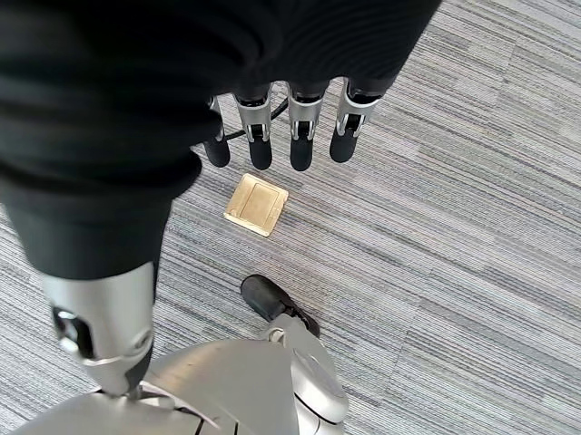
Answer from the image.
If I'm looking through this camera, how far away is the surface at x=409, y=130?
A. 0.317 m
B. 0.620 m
B
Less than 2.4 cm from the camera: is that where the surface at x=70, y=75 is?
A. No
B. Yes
A
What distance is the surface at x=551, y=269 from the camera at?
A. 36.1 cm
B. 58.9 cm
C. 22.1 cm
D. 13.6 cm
B
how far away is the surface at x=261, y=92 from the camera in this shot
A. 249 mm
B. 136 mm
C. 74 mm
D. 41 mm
B
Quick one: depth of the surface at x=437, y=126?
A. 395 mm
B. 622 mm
B
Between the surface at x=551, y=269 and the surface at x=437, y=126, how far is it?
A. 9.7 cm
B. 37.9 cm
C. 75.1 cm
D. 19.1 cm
B
